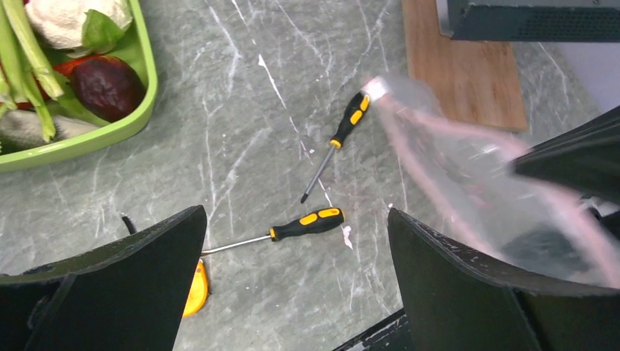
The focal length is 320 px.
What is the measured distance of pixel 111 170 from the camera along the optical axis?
402mm

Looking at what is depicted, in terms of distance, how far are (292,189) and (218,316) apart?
0.188 m

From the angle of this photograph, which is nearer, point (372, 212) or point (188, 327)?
point (188, 327)

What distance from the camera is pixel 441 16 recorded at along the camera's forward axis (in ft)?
1.907

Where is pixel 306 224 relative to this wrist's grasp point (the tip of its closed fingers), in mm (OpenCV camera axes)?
(3, 44, 263)

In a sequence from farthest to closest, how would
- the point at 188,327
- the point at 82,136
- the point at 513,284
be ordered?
the point at 188,327
the point at 82,136
the point at 513,284

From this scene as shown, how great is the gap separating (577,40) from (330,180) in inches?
12.04

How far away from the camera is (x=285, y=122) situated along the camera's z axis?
0.471 meters

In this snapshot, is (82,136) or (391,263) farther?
(391,263)

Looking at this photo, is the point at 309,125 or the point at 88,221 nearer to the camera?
the point at 88,221

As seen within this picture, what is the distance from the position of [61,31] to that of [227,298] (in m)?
0.375

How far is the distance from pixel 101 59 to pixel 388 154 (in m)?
0.402

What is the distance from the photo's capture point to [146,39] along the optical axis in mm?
375

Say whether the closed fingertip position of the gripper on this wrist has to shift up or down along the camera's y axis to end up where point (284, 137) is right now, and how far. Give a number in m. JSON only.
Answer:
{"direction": "up", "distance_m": 0.076}

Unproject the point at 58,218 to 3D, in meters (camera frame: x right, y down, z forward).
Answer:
(-0.302, 0.049, 0.375)

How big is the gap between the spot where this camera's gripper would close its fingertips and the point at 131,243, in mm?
72

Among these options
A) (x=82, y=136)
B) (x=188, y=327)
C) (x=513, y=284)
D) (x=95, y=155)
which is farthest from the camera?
(x=95, y=155)

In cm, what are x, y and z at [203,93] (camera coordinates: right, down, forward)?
(-15.3, -12.1, 45.6)

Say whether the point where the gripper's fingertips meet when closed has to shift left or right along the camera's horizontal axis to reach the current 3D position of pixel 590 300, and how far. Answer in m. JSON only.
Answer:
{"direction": "right", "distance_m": 0.045}

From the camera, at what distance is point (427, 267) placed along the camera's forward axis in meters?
0.099

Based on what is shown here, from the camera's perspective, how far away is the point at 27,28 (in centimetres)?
34.8

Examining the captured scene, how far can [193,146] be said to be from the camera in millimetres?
433

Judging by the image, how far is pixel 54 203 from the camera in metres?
0.378

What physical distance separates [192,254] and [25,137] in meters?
0.343

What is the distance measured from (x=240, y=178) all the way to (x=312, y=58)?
233 mm

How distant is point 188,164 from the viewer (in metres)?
0.425

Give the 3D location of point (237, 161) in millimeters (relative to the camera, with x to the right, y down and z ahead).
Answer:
(-99, -22, 440)
